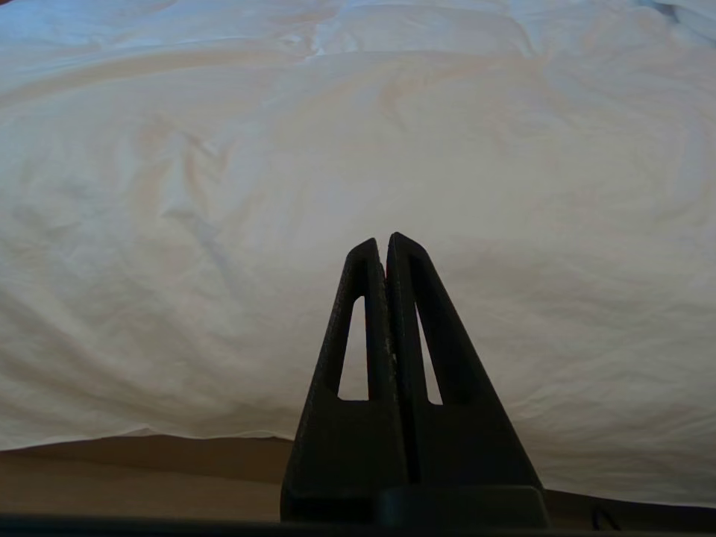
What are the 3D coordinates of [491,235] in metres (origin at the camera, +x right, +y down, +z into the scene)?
(0.097, -0.024, 0.359)

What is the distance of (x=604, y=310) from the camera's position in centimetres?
34.7

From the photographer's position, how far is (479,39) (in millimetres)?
704

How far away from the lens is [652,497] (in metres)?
0.414

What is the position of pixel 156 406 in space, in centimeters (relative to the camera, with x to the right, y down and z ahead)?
(-17.2, 11.8, 40.7)

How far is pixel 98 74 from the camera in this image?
55.4 cm

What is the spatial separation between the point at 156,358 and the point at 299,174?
190 millimetres

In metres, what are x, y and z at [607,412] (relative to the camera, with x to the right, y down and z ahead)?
(0.181, 0.104, 0.355)

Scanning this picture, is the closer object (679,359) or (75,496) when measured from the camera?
(679,359)

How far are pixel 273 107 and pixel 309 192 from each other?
150mm

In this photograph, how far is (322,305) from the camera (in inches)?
13.99

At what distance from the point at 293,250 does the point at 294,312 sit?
0.154 feet

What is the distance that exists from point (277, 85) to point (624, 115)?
1.148 feet

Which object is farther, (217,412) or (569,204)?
(217,412)

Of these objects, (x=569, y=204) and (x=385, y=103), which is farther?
(x=385, y=103)

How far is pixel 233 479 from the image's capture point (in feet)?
2.626

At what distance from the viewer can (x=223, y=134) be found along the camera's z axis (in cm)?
45.3

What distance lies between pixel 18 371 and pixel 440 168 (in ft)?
1.339

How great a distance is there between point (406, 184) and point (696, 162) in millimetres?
226

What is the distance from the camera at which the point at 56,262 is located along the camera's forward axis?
0.392 meters

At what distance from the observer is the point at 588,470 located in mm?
397

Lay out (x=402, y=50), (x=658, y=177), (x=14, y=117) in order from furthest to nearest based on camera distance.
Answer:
1. (x=402, y=50)
2. (x=14, y=117)
3. (x=658, y=177)

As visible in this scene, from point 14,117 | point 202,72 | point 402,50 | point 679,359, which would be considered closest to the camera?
point 679,359
